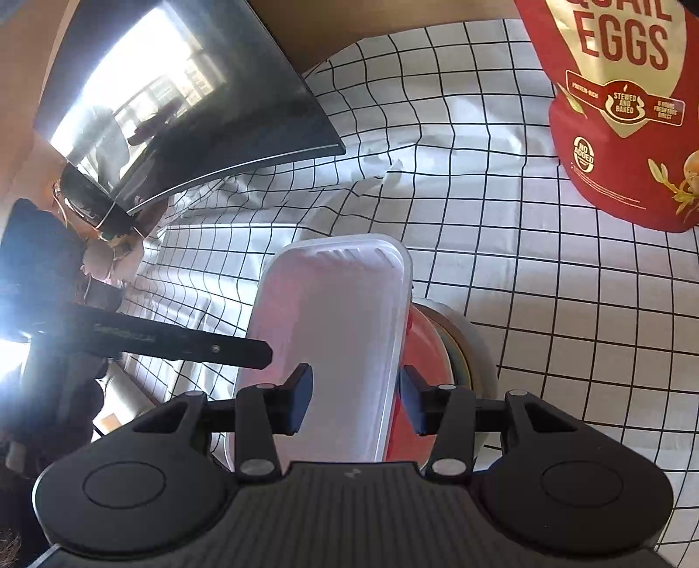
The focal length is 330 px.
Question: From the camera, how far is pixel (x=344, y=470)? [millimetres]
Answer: I'd estimate 56 mm.

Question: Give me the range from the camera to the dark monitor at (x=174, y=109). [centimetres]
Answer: About 37.7 cm.

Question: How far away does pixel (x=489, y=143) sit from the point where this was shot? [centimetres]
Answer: The depth is 34.1 cm.

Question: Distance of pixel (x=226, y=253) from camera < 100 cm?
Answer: Yes

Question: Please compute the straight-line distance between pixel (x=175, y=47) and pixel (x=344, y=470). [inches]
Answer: 17.9 in or so.

